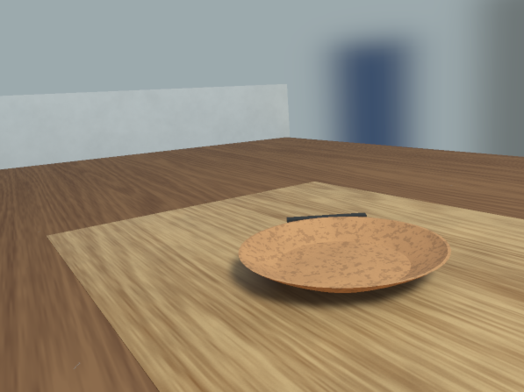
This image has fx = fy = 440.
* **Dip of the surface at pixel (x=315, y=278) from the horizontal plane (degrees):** 0
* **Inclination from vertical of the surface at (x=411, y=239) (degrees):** 61
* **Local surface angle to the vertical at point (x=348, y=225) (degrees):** 60
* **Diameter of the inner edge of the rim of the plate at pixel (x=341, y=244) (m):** 0.14
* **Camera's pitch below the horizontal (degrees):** 12
